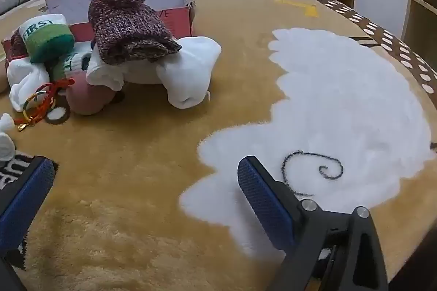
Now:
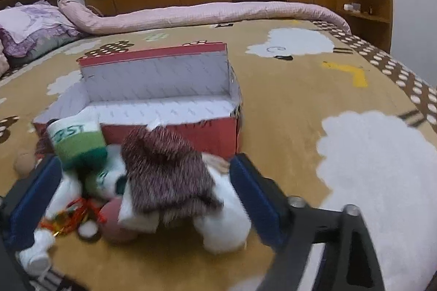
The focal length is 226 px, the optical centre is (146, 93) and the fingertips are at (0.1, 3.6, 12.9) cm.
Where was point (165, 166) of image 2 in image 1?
[126, 11]
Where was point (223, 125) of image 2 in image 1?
[177, 15]
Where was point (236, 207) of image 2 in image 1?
[193, 55]
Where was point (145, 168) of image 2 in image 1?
[109, 13]
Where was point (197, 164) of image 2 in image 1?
[155, 17]
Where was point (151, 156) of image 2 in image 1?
[114, 4]
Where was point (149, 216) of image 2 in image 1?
[115, 67]
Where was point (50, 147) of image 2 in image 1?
[21, 47]
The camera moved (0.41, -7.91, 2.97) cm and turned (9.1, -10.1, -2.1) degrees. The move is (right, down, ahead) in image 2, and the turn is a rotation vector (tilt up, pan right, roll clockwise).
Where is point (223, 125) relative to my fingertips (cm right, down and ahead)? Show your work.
In image 1: (177, 15)
Lens distortion: too large to triangulate
Depth by eye ≈ 21.3 cm
Right of the camera ≈ 7.7 cm
Down from the camera ≈ 3.2 cm
Offset = (right, down, depth) − fingertips = (7.7, 3.2, 21.3) − (0.1, 3.6, 12.9) = (7.6, -0.4, 8.4) cm
Between the fingers? no
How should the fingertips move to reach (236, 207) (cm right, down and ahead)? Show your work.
In image 1: (193, 55)
Lens distortion: too large to triangulate
Depth by eye ≈ 13.1 cm
Right of the camera ≈ 6.2 cm
Down from the camera ≈ 7.8 cm
Offset = (right, down, depth) − fingertips = (6.2, 7.8, 13.1) − (0.1, 3.6, 12.9) = (6.1, 4.2, 0.2) cm
Between the fingers? no
